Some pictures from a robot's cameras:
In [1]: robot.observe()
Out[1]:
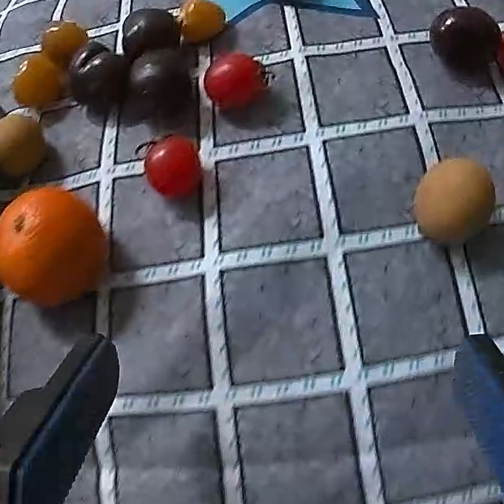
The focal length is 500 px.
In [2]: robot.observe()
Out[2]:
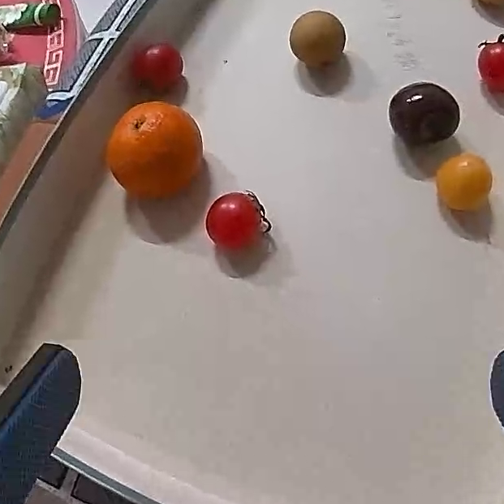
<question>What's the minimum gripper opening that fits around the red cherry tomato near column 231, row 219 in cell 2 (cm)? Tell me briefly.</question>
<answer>Something like 2.2 centimeters.</answer>
